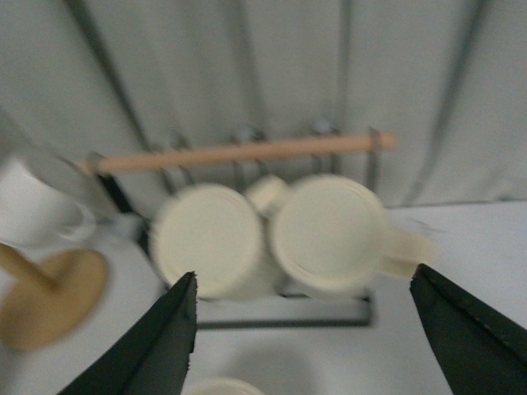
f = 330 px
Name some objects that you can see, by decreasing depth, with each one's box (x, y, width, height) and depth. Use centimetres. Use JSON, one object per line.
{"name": "wooden mug tree", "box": [0, 244, 107, 107], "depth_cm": 39.0}
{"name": "gray curtain", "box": [0, 0, 527, 207], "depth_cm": 28.7}
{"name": "white mug", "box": [0, 155, 96, 92], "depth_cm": 27.9}
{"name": "white mug", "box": [150, 184, 135, 116], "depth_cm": 20.9}
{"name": "white mug", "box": [248, 174, 187, 125], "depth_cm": 19.5}

